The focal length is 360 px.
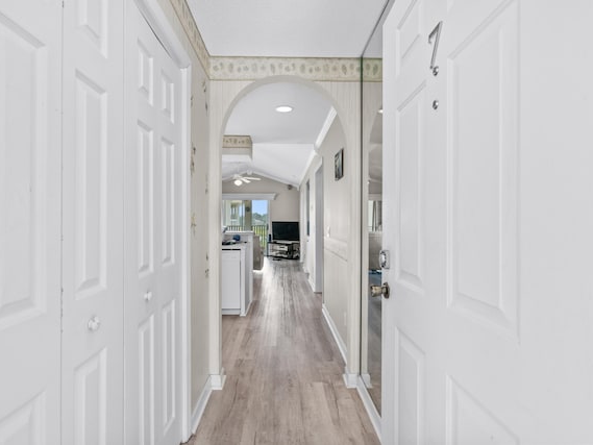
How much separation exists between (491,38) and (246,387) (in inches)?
103

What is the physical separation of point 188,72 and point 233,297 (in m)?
3.36

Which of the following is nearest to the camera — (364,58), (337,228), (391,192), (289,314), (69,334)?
(69,334)

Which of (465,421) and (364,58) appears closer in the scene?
(465,421)

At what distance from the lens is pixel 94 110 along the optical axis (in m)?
0.99

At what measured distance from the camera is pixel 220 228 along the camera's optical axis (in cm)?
269

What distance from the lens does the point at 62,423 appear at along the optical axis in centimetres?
84

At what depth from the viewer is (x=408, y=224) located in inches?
47.0

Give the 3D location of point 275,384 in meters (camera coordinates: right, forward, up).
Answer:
(-0.16, 2.72, -1.22)

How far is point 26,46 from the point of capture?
2.37 ft

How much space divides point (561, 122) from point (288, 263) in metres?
10.6

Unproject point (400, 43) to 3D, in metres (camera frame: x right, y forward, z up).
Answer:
(0.37, 1.28, 0.63)

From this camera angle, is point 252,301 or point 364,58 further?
point 252,301

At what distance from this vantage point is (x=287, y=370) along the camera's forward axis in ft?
9.79

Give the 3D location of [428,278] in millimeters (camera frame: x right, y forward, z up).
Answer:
(369, 1021, -157)

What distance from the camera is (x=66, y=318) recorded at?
33.6 inches

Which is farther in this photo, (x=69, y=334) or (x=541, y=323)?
(x=69, y=334)

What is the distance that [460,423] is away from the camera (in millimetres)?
861

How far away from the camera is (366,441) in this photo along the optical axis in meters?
2.04

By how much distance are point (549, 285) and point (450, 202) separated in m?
0.36

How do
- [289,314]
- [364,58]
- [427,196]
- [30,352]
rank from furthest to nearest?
[289,314] → [364,58] → [427,196] → [30,352]

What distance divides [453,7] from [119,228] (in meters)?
1.12

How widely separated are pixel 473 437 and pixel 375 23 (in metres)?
2.14
